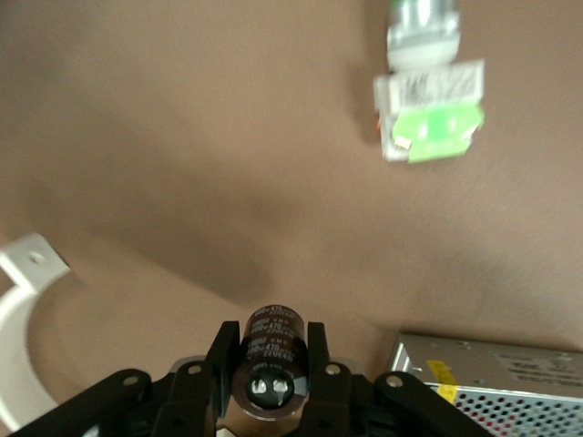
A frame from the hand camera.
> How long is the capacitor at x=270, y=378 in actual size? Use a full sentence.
The length of the capacitor at x=270, y=378 is about 1.8 inches.
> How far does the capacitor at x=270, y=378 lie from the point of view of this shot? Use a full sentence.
The capacitor at x=270, y=378 is at a depth of 4.9 inches.
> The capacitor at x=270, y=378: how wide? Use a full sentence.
The estimated width of the capacitor at x=270, y=378 is 1.0 inches.
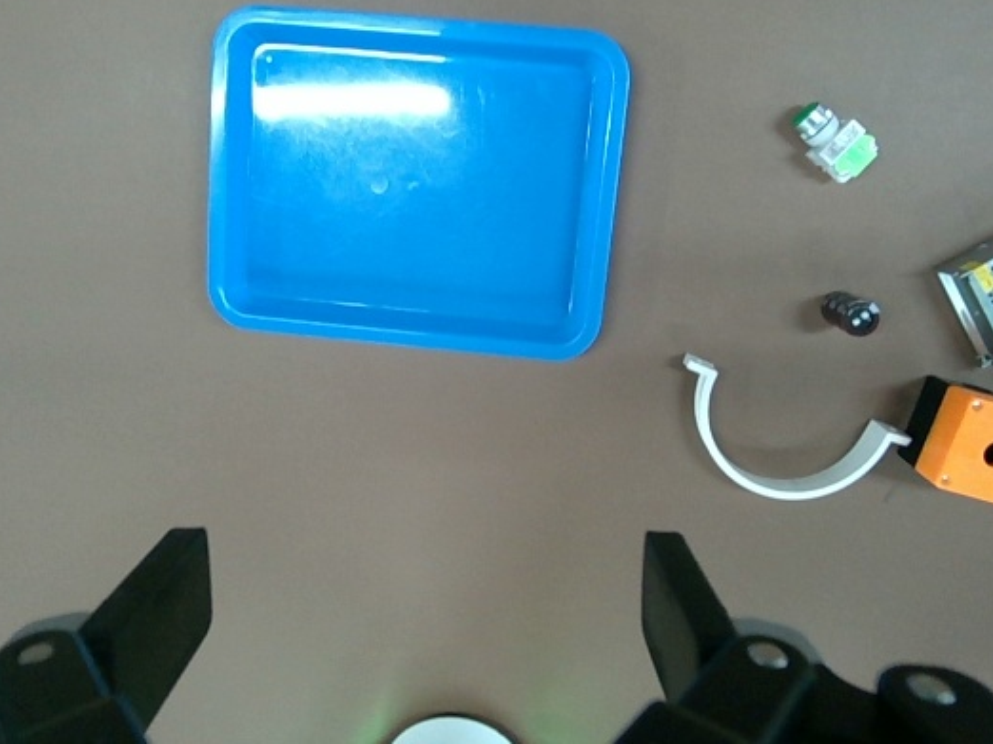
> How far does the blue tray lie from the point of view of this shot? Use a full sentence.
The blue tray is at a depth of 24.5 inches.
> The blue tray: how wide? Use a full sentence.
The estimated width of the blue tray is 13.0 inches.
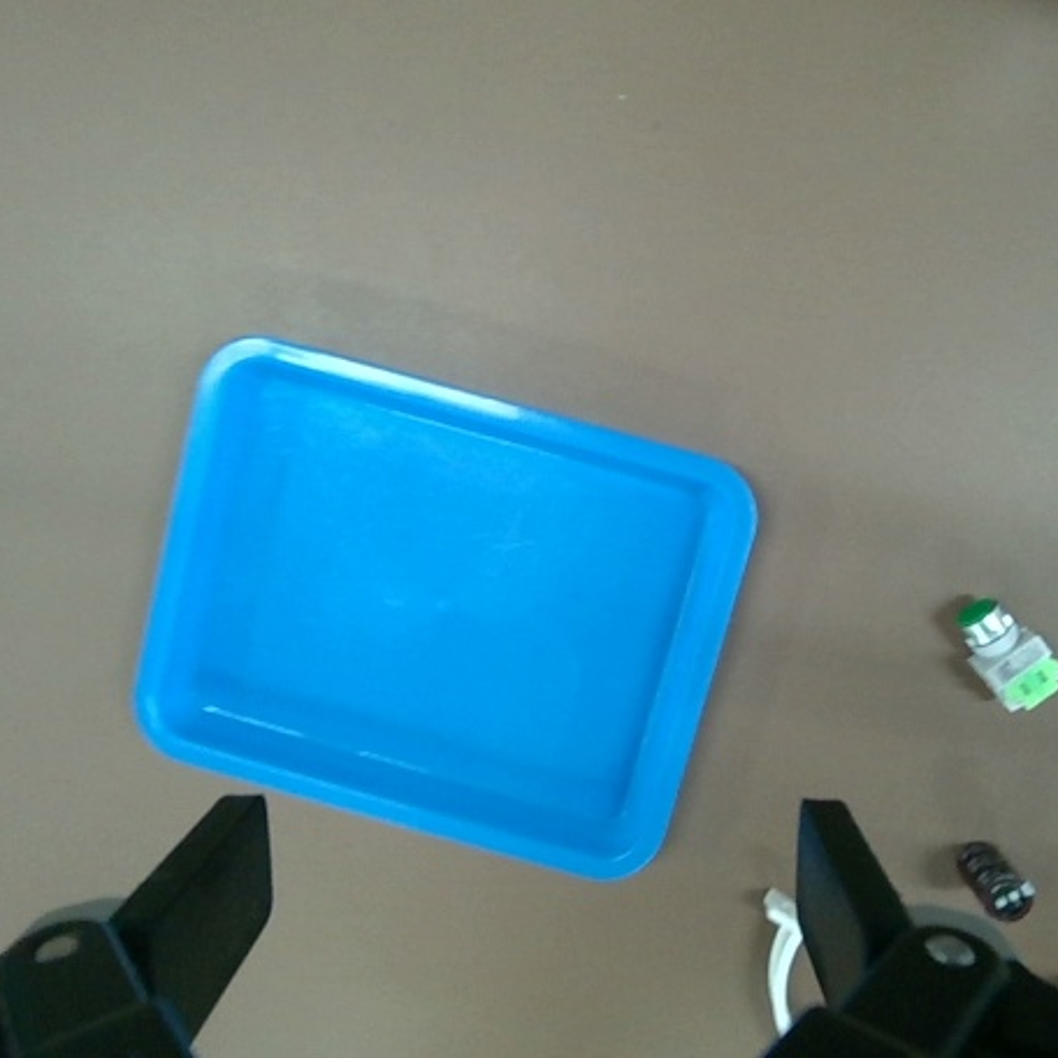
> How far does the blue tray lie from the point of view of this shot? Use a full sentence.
The blue tray is at a depth of 22.0 inches.
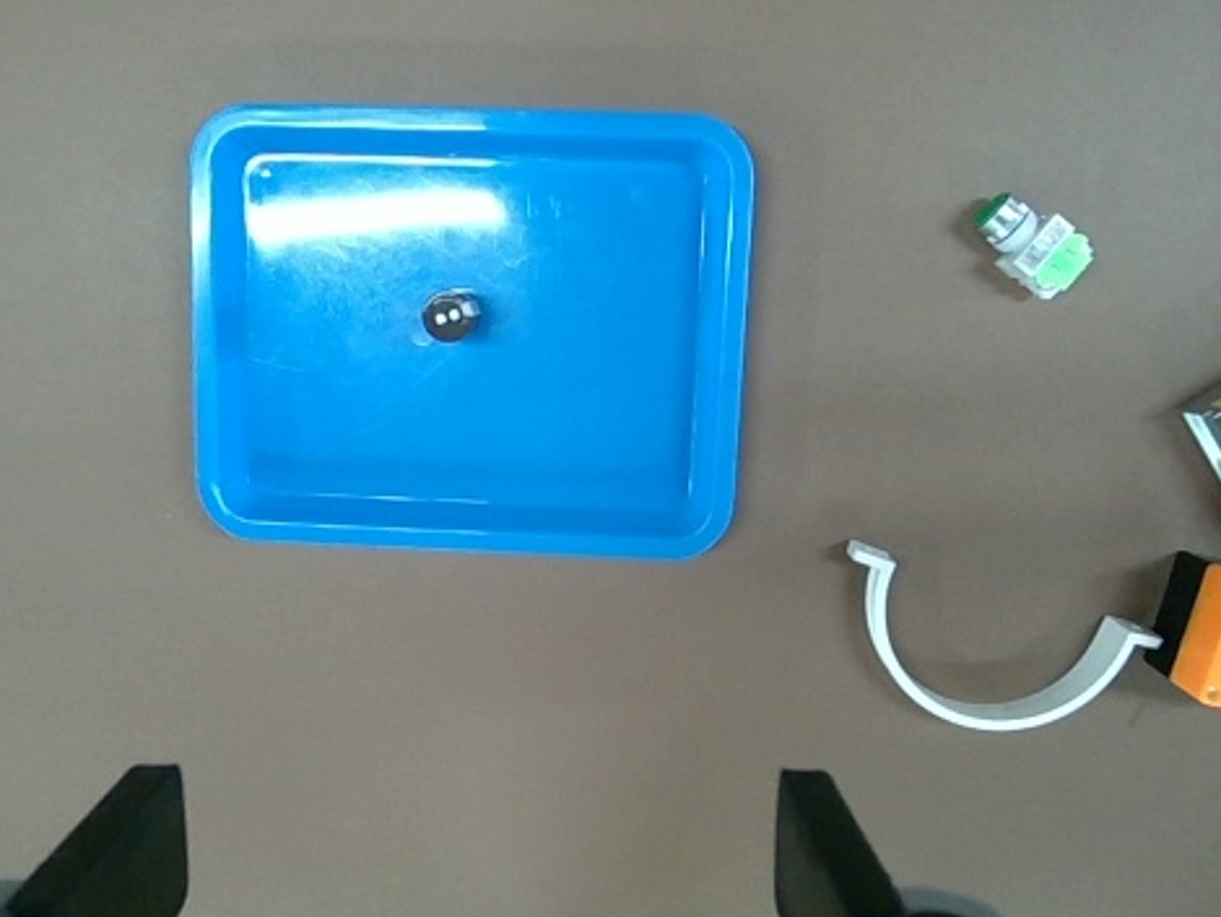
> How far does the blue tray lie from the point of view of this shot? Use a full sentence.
The blue tray is at a depth of 23.2 inches.
